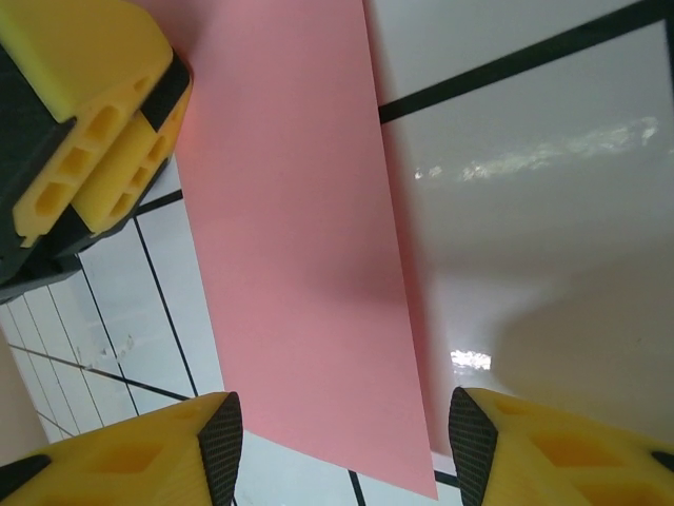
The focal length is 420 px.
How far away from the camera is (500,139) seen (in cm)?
8.2

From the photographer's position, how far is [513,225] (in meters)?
0.085

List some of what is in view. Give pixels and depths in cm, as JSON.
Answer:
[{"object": "paper", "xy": [295, 231], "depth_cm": 12.7}]

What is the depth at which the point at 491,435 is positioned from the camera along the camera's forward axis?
69 millimetres

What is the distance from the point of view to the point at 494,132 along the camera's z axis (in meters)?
0.082

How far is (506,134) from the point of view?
3.18 inches

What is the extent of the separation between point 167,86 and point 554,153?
116 mm

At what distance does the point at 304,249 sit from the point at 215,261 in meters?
0.051

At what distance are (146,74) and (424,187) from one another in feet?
0.251

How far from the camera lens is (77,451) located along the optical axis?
6.5 centimetres

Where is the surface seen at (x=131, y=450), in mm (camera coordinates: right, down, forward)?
(-35, 33, 71)

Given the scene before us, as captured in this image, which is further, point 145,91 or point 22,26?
point 145,91

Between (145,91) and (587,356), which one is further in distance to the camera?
(145,91)

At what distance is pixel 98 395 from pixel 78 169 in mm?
295

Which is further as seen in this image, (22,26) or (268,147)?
(268,147)

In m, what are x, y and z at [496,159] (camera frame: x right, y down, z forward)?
(0.032, -0.020, 0.083)

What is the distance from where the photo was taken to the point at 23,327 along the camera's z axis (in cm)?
45.3

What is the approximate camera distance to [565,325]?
8.5cm
